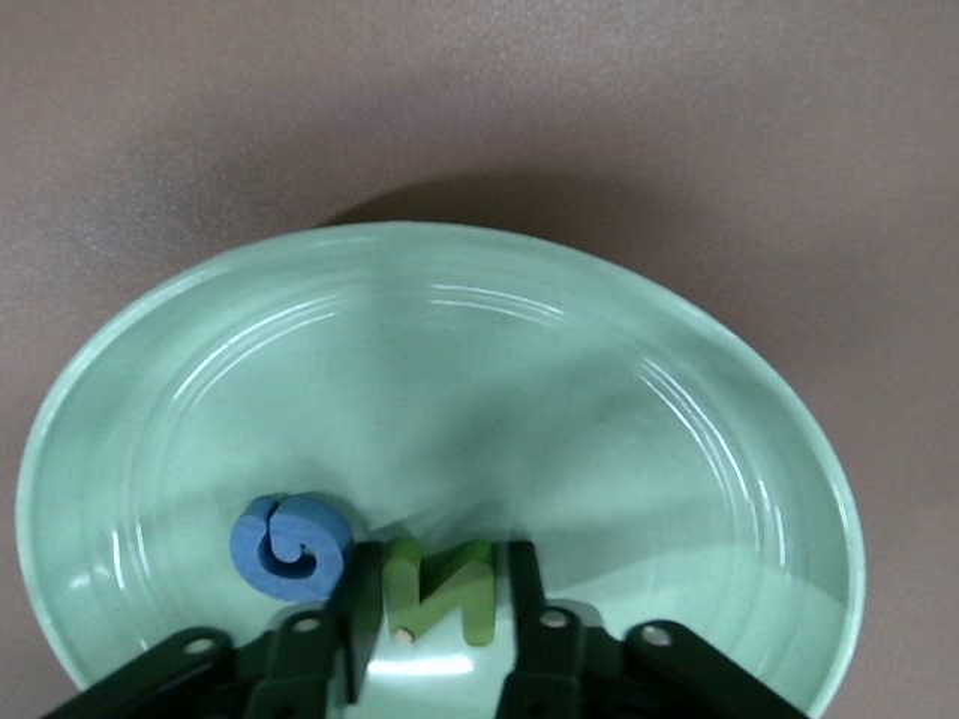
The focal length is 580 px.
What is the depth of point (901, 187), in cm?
11.5
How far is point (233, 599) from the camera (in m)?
0.167
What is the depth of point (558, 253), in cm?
10.4
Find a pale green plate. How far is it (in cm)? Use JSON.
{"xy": [465, 382], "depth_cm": 13.6}
